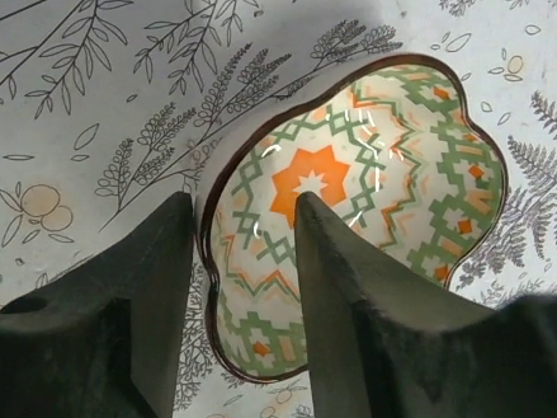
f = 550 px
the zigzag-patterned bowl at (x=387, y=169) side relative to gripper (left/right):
right
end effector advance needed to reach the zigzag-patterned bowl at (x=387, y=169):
2.9 centimetres
